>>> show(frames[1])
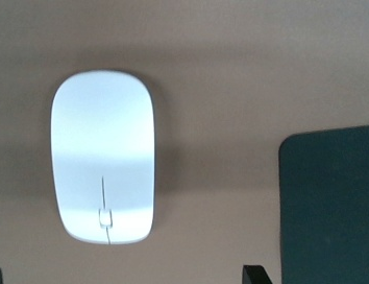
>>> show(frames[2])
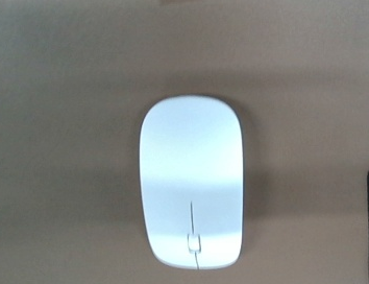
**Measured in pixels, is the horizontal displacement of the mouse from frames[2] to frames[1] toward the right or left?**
Left

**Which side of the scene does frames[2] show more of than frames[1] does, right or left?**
Left

